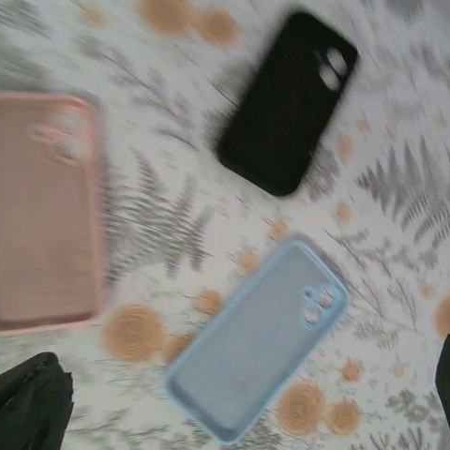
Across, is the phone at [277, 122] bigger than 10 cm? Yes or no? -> no
